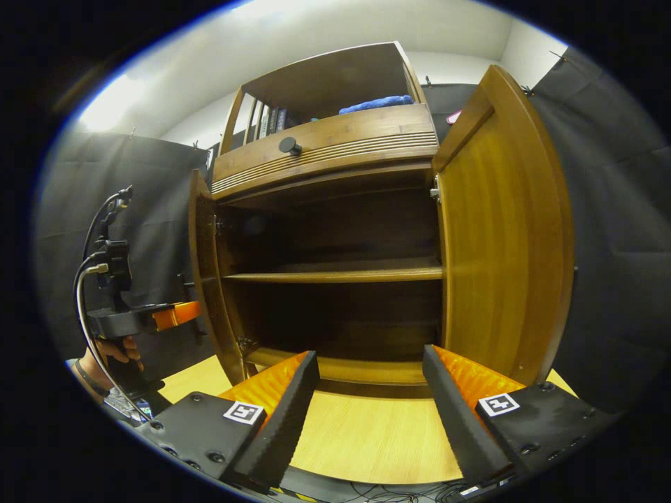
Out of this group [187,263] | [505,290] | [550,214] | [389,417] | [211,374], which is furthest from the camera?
[187,263]

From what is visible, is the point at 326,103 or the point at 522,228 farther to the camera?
the point at 326,103

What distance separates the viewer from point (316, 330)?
78.5cm

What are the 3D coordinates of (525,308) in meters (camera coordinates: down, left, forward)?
(0.043, -0.126, 0.104)

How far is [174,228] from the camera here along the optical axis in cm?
111.8

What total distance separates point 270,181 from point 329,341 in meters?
0.570

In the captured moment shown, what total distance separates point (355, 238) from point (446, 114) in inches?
31.49

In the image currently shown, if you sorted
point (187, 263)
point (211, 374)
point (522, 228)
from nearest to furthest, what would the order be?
point (522, 228), point (211, 374), point (187, 263)

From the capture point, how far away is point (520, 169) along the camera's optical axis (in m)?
0.096

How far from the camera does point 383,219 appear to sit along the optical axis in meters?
0.755

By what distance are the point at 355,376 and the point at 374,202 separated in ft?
2.044

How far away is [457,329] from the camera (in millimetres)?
284

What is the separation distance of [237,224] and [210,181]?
3.134 ft

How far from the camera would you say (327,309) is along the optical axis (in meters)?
0.871

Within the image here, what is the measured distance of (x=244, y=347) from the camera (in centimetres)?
57.5

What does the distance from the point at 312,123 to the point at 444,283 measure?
1.543ft

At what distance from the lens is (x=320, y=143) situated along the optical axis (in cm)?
41.8

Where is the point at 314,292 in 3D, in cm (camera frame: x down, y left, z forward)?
(18.4, 8.4, 87.3)

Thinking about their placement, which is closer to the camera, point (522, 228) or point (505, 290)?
point (522, 228)

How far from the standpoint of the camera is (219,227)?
1.810 feet

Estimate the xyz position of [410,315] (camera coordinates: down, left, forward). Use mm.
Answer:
(273, -277, 767)

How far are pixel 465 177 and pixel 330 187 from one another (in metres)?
0.340

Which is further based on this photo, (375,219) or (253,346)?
(375,219)
